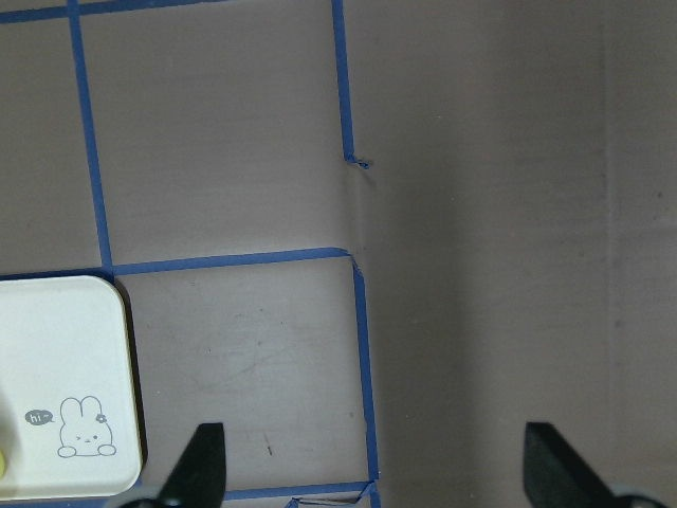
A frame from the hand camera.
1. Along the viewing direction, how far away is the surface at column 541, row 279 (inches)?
Approx. 18.5 in.
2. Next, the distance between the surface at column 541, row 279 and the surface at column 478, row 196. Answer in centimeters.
Approx. 10.1 cm.
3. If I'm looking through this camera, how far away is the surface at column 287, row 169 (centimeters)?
Approx. 46.0 cm.
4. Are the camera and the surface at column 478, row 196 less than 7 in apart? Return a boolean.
False
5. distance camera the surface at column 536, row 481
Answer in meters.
Approx. 0.137 m.
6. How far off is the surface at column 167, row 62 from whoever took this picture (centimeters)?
Approx. 44.9 cm.
